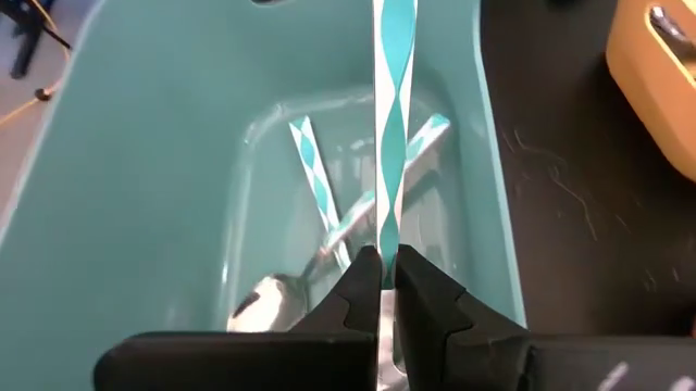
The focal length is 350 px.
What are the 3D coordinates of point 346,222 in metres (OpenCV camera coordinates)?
(-0.003, 0.014, 0.210)

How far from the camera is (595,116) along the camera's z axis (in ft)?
0.682

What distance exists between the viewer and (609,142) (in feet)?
0.658

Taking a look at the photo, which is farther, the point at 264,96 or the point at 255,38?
the point at 264,96

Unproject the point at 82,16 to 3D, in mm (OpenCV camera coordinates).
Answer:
(-1619, -1098, 2095)

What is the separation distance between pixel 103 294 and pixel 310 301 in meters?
0.103

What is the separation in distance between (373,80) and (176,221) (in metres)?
0.154

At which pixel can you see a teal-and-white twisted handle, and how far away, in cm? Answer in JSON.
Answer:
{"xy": [393, 98], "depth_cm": 8.5}

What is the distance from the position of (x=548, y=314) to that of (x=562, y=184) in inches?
2.89

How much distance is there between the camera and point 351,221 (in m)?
0.210

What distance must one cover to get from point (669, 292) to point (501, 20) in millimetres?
198

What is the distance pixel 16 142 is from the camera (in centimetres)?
180.0

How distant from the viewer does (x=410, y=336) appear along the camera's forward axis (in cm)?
7.9

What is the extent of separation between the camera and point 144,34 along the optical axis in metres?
0.187

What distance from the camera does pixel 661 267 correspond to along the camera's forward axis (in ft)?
0.564

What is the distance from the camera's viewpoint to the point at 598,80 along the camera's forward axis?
21.5 centimetres

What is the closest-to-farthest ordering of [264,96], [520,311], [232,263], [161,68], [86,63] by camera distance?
[520,311] → [86,63] → [161,68] → [232,263] → [264,96]
